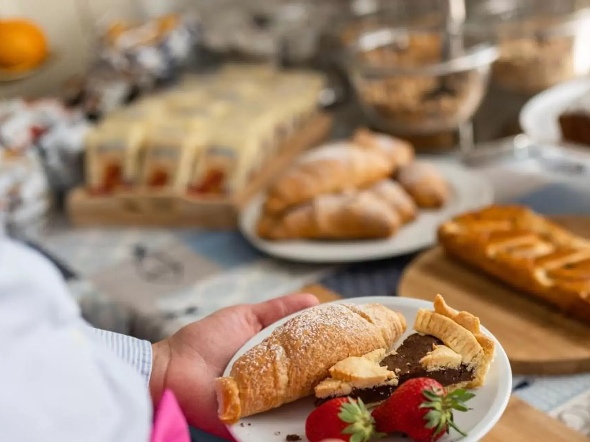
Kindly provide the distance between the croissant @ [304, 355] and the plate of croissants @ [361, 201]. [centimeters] about 39.0 centimeters
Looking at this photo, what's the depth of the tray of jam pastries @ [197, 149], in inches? about 55.3 inches
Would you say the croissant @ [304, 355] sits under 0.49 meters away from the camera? nope
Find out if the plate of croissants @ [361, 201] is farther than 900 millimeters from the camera yep
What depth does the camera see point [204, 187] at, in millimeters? about 1391 millimeters
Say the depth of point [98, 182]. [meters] about 1.411 meters
